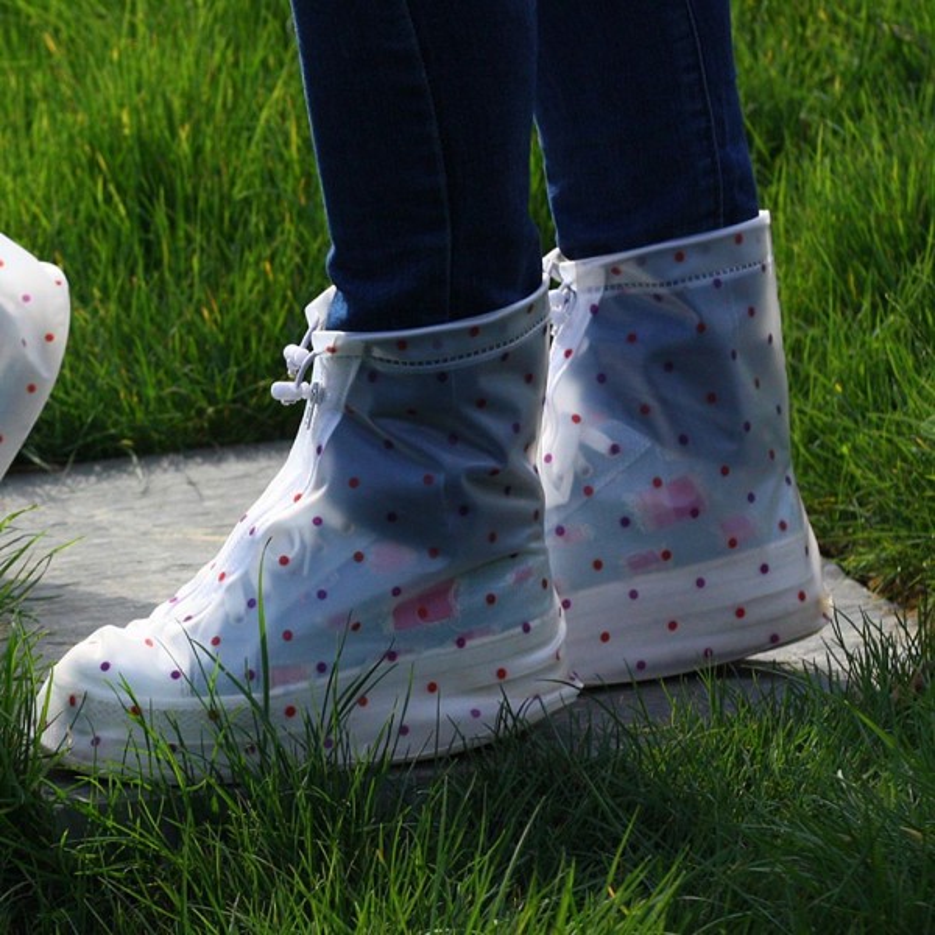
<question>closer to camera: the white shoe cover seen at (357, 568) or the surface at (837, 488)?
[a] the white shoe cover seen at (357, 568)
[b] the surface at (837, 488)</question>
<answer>a</answer>
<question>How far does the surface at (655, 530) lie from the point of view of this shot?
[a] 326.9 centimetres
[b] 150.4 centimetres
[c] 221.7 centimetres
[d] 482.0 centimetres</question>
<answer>b</answer>
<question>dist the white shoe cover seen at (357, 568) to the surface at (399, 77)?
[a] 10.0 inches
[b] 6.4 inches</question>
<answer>a</answer>
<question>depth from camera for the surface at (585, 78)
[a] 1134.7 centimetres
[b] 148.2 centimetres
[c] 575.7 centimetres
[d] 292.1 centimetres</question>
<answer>b</answer>
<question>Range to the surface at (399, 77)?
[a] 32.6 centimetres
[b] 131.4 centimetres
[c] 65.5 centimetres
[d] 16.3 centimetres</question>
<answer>b</answer>
